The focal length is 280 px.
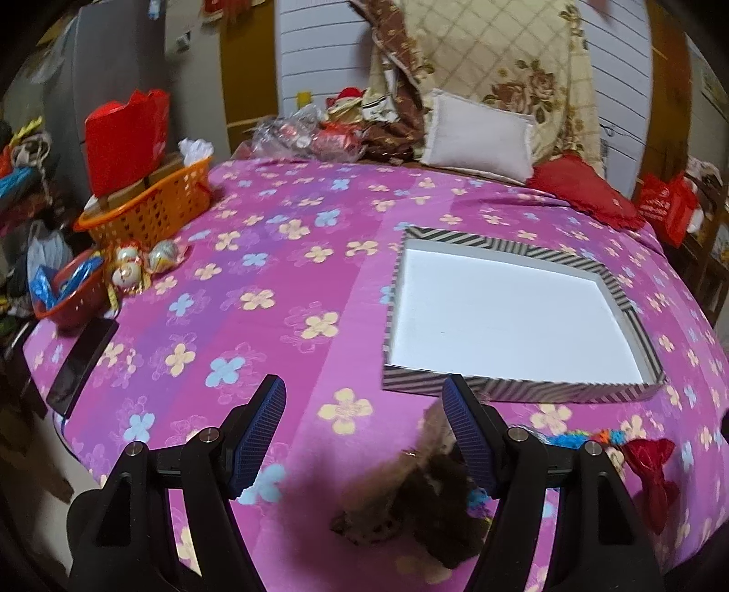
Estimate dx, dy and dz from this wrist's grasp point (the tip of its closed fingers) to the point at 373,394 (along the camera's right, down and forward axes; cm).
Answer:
(0.8, 3.9, 9.3)

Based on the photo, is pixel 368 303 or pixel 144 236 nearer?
pixel 368 303

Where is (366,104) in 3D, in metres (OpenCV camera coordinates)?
(0.004, -0.762, 0.861)

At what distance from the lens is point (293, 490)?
0.162 metres

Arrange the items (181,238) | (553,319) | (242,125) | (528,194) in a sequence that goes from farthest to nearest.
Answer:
(242,125) > (528,194) > (181,238) > (553,319)

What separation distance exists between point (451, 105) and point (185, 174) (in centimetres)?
93.8

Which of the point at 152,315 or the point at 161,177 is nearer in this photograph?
the point at 152,315

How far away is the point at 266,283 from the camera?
332 millimetres

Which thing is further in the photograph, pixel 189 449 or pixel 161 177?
pixel 161 177

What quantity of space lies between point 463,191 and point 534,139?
657 mm

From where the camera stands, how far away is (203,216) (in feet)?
1.654

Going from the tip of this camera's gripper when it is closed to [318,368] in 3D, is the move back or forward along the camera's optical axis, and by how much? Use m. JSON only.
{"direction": "forward", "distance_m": 0.112}

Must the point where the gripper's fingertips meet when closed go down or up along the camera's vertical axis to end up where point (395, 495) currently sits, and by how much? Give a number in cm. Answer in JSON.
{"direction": "down", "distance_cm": 8.0}

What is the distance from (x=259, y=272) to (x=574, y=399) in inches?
15.28

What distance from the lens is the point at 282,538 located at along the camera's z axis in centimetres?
13.4

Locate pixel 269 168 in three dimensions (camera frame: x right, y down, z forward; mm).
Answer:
(-286, -411, 730)

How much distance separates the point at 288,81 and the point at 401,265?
1232 millimetres

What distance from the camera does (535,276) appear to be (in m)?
0.339

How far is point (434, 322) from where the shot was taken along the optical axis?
0.281 meters

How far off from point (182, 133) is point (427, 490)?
1.902 meters

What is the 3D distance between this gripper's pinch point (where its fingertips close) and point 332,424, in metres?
0.096

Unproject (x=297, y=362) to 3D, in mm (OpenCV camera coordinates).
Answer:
(-61, 52, 246)

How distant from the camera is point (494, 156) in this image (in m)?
0.780

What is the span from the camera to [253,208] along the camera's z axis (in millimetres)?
508

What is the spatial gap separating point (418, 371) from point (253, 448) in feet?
0.463

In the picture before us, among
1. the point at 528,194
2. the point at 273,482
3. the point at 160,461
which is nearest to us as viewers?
the point at 160,461

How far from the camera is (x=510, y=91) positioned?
2.392ft
